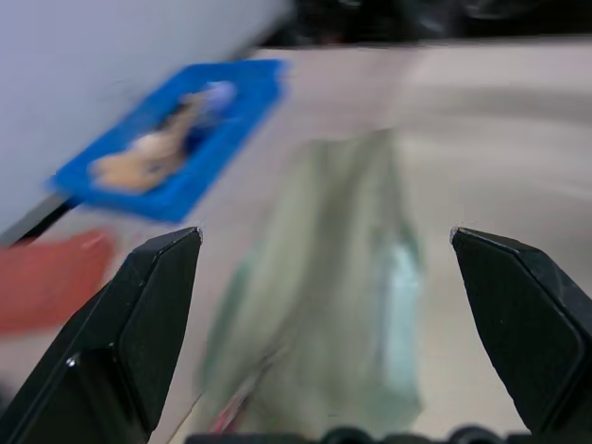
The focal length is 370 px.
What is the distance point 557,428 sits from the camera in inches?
2.55

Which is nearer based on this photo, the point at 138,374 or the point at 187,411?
the point at 138,374

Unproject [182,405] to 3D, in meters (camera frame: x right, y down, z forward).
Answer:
(-0.095, 0.155, 0.310)

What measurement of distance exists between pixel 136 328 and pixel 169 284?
0.052ft

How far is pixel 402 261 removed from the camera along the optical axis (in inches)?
12.87

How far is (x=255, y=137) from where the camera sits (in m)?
0.583

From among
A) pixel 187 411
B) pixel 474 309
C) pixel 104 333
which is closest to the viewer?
pixel 104 333

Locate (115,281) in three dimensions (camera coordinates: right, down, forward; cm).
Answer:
(-3.5, 1.2, 7.1)

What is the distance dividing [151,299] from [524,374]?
0.075 metres

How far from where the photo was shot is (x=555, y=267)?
0.074m

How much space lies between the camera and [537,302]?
0.069 m

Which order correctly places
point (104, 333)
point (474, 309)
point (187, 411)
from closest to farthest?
point (104, 333) < point (474, 309) < point (187, 411)

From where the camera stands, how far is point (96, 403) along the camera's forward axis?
0.060 metres

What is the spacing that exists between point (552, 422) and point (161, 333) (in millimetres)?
75

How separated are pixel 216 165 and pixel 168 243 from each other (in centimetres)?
44.9

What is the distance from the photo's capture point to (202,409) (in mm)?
295

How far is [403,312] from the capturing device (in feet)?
0.963

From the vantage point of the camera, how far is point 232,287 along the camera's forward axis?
0.386 meters

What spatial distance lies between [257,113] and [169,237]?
52.2 centimetres

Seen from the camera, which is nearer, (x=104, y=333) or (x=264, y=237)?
(x=104, y=333)

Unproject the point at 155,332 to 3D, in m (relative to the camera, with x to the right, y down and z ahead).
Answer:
(-0.027, 0.021, 0.072)

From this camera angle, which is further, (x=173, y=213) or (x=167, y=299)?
(x=173, y=213)

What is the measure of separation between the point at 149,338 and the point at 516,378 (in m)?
0.074
